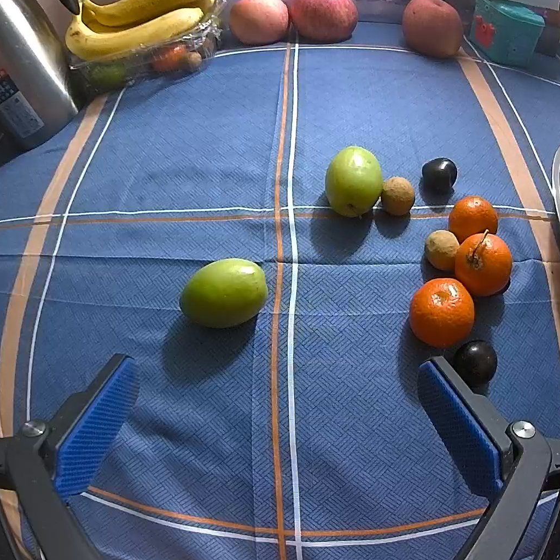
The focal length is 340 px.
the green fruit at pixel (225, 293) width estimate	51 mm
closest between the green fruit at pixel (225, 293) and the teal box at pixel (505, 29)	The green fruit
